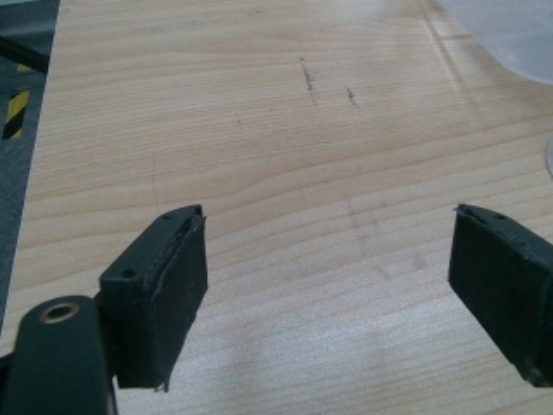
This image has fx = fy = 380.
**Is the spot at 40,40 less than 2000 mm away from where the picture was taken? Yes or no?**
Yes.

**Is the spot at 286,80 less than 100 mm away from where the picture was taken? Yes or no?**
No.

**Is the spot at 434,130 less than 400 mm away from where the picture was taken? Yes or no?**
Yes.

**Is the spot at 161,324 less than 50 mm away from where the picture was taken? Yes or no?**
No.

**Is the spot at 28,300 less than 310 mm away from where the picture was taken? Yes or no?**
Yes.

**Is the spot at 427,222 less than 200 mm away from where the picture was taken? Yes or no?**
Yes.

